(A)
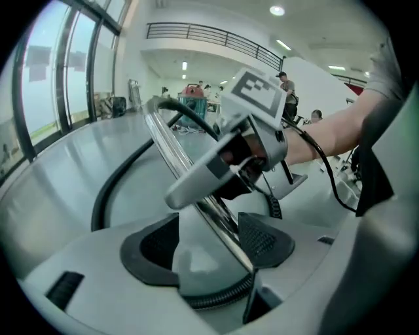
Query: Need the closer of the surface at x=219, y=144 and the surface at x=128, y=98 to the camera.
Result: surface at x=219, y=144
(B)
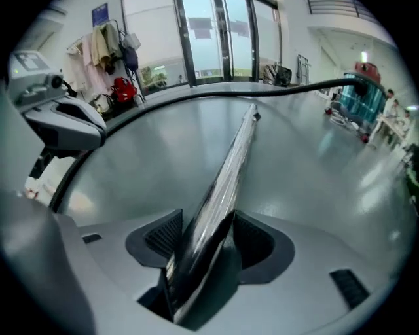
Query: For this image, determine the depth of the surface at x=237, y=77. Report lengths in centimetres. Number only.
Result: 182
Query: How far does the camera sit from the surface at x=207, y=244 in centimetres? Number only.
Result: 7
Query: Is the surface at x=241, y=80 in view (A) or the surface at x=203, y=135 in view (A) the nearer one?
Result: surface at x=241, y=80 in view (A)
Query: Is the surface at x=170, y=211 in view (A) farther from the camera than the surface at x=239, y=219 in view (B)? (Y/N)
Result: Y
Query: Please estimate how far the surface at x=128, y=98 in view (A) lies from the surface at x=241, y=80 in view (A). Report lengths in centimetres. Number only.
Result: 412
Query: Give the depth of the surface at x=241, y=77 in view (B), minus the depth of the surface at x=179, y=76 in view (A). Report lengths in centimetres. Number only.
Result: -348
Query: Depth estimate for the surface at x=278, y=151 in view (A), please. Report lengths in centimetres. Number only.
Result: 10
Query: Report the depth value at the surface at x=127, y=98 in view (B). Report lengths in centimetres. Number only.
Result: 97
